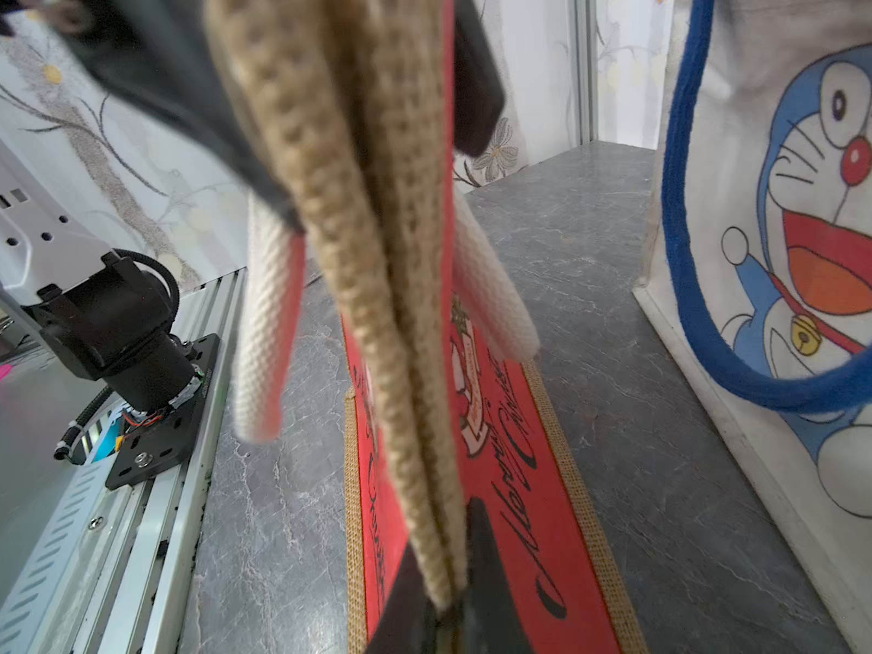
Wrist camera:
Question: Measured only along the gripper's pointing direction, how far away from the fingertips is the canvas bag located at 799,289?
Answer: 4.1 inches.

Question: Need to know: does aligning with the canvas bag located at 799,289 require a leftward move of the jaws? (yes/no)
Answer: No.

Question: camera view, up or down, to get the fingers pointed at the canvas bag located at 799,289
Answer: Up.

